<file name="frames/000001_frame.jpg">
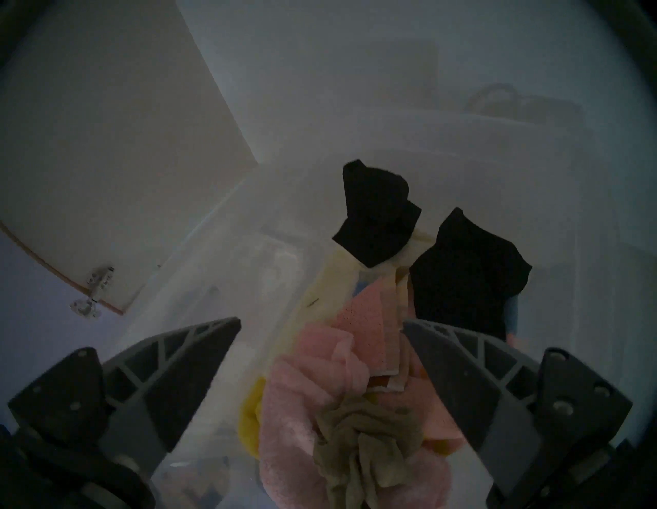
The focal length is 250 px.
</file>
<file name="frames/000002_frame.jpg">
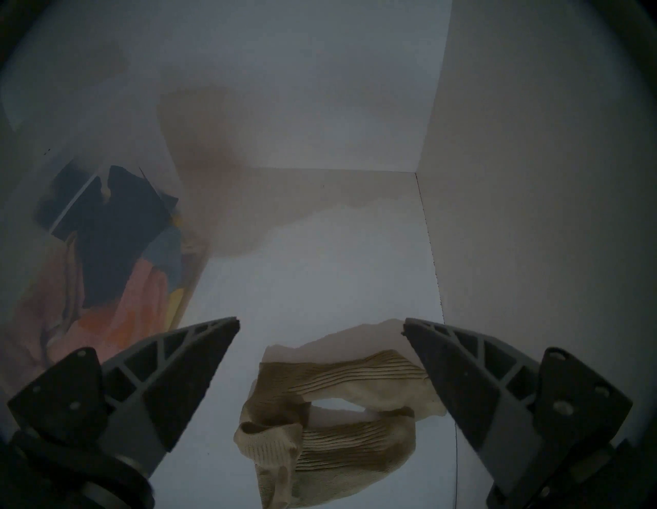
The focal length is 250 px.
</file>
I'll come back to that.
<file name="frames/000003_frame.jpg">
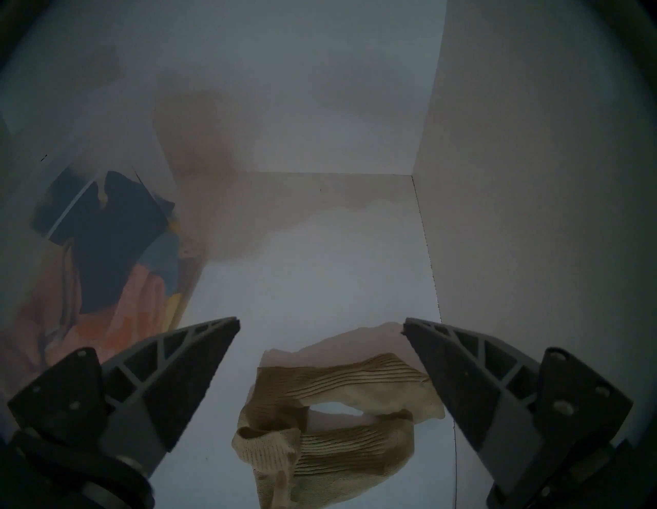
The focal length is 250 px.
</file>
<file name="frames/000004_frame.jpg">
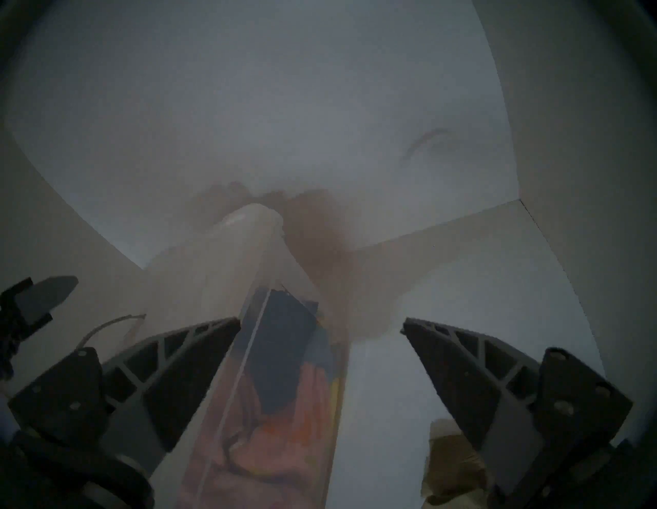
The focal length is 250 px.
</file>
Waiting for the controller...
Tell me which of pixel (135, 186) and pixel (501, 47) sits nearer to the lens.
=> pixel (501, 47)
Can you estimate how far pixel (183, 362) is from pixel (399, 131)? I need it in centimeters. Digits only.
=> 38.6
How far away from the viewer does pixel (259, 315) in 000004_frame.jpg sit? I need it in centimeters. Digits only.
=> 23.5
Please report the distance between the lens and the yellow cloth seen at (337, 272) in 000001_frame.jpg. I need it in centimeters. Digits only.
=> 34.7
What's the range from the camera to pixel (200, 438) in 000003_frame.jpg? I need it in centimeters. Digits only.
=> 21.5
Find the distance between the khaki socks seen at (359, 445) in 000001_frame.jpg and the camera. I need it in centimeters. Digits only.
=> 17.2
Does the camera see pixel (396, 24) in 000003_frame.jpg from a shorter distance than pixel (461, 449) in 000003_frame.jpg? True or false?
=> False.
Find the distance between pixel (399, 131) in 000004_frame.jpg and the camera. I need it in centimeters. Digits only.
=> 35.5
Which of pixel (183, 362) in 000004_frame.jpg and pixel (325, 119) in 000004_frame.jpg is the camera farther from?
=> pixel (325, 119) in 000004_frame.jpg
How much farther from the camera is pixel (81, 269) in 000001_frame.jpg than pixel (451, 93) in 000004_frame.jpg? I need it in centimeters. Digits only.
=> 9.6
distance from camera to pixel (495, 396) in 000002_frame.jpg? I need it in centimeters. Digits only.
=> 5.7
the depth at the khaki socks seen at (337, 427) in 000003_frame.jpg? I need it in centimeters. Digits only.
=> 22.2
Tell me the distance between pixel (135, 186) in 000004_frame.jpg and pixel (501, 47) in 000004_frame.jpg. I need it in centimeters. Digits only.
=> 67.6
